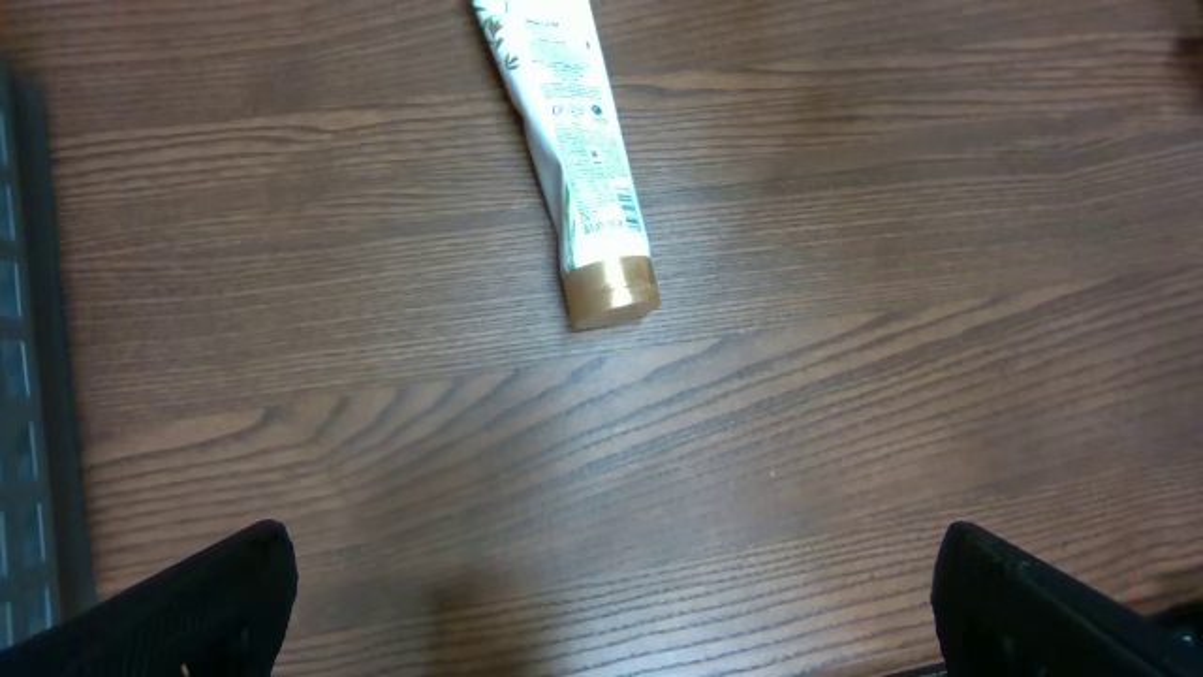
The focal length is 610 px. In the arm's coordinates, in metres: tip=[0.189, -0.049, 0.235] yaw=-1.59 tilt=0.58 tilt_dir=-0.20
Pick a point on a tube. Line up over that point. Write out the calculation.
Tube: pixel (540, 31)
Going straight down, the gripper lands at: (548, 451)
Error right in the image: about -0.010 m
Error up in the image: about 0.228 m
Image right, in the arm's axes = (cos(yaw), sin(yaw)) = (cos(-1.59), sin(-1.59)) = (-0.019, -1.000)
Image up, in the arm's axes = (-sin(yaw), cos(yaw)) = (1.000, -0.019)
Move = error right * image right + error up * image up = -0.010 * (-0.019, -1.000) + 0.228 * (1.000, -0.019) = (0.228, 0.006) m
New position = tip + move = (0.189, -0.049) + (0.228, 0.006) = (0.417, -0.043) m
Distance to move = sqrt(0.228^2 + 0.006^2) = 0.228 m
Lined up already (within 0.02 m)? 0.228 >= 0.02, so no
